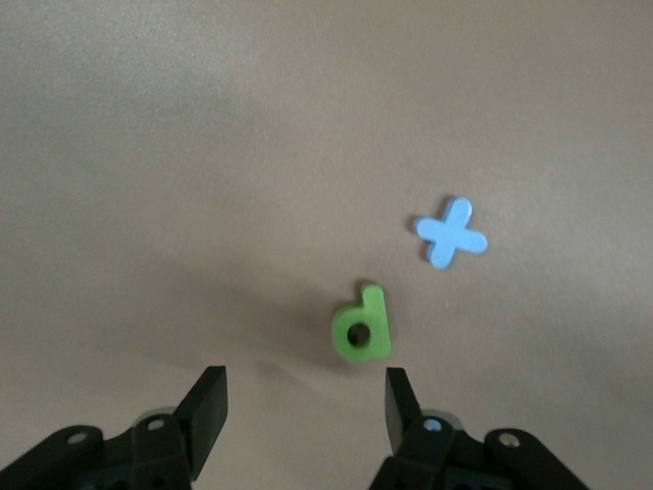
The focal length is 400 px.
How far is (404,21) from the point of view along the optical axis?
154 millimetres

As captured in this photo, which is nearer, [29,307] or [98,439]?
[98,439]

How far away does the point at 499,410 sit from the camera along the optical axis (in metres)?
0.18

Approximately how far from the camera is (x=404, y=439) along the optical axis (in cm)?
10.6

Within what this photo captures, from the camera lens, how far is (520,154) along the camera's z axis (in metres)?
0.16

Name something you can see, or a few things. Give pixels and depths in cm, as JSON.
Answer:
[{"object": "blue cross-shaped letter", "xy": [450, 233], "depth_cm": 16.1}, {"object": "green letter", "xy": [362, 325], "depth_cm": 17.3}]

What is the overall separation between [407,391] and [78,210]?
152 millimetres

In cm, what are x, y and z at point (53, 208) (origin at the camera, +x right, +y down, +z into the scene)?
(-11.7, -1.7, 16.6)

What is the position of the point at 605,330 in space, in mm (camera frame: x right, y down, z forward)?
(123, 36, 175)

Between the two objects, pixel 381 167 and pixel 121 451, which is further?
pixel 381 167

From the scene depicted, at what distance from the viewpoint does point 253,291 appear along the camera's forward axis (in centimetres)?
17.2

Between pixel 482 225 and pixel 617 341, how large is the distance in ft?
0.27

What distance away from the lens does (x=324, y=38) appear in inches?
6.10

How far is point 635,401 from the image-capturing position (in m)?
0.18

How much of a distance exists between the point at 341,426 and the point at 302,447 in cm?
2.1

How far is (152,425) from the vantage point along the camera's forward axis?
11.1cm

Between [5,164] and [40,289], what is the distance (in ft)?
0.18

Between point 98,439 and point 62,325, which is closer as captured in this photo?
point 98,439
